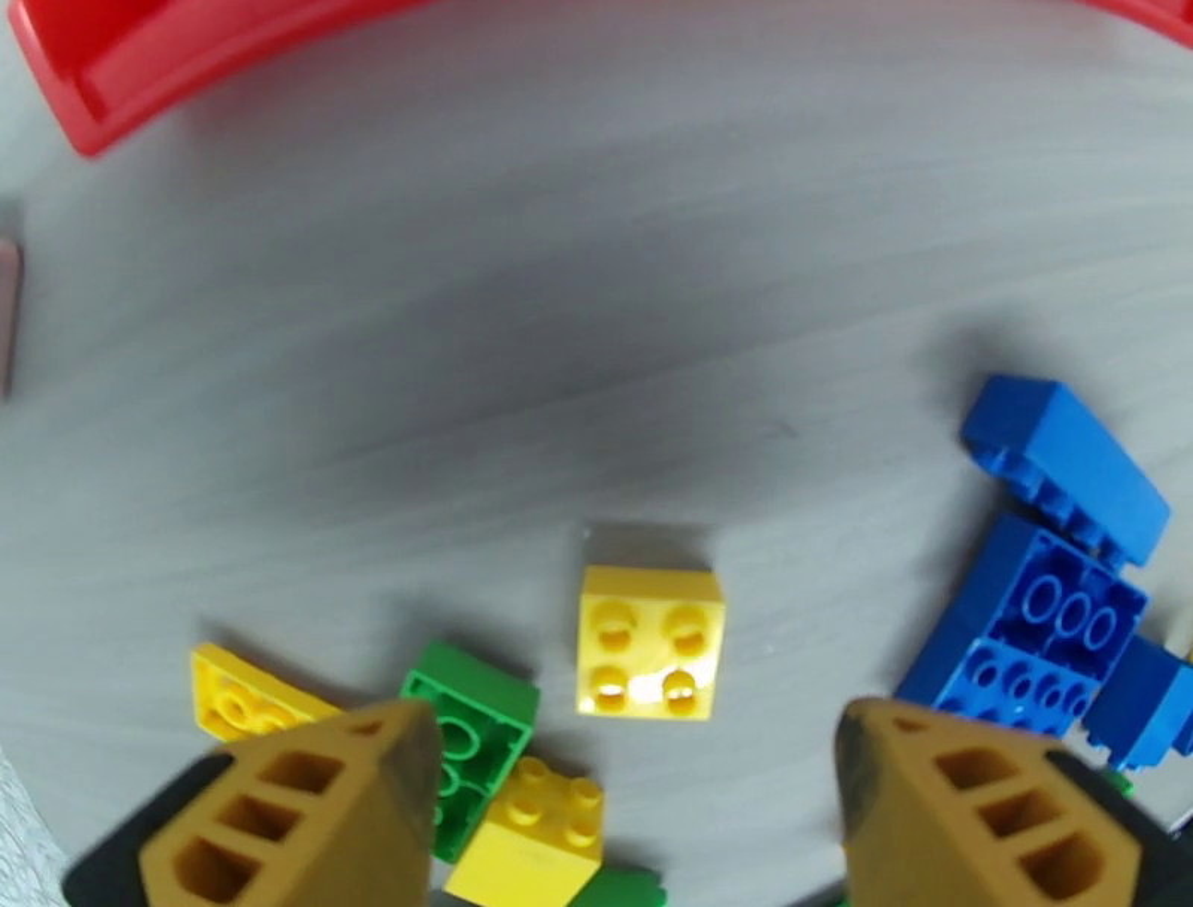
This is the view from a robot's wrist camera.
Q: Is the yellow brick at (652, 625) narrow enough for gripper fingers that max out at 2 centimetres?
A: No.
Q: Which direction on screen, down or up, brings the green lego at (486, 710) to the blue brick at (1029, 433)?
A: Up.
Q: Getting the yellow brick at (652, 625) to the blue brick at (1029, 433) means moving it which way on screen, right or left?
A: Right.
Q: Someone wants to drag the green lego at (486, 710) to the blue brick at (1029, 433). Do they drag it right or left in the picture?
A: Right.
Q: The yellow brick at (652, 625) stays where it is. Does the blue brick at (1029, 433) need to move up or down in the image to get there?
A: Down.
